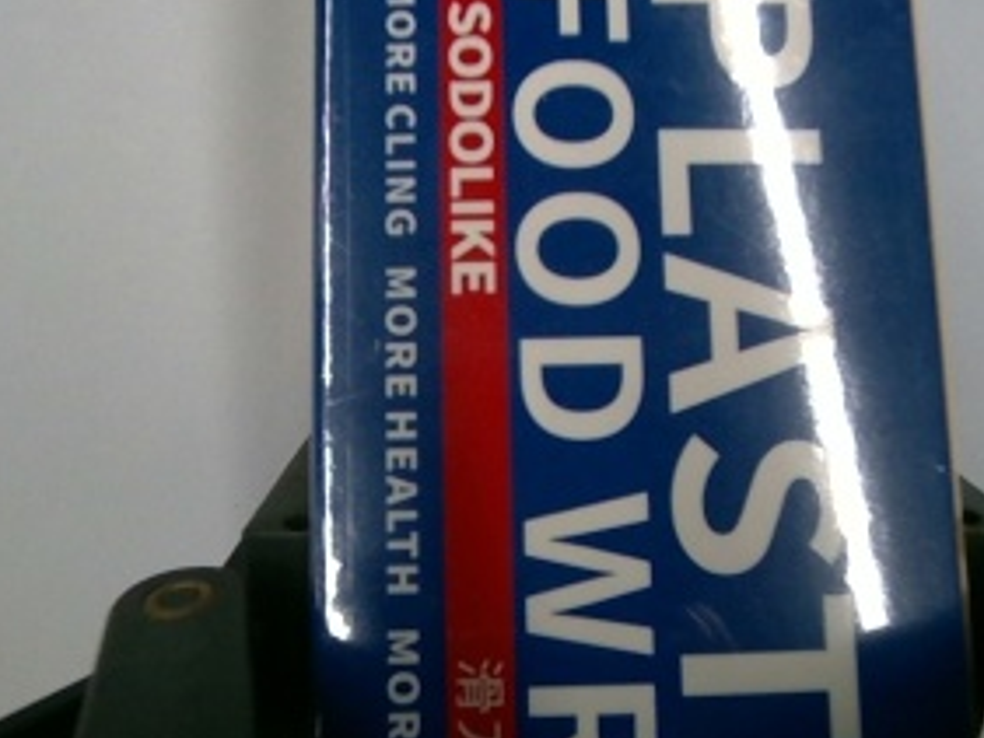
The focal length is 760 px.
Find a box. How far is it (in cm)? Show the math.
Location: (639, 568)
Edge pixels: (316, 398), (943, 398)
Span in the image = 943 - 316 = 627 px
Real span ≈ 4.5 cm
Depth = focal length * real span / span in the image = 760 * 4.5 / 627 = 5.5 cm
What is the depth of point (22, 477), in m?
0.115
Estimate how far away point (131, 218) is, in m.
0.119
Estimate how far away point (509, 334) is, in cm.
5.4
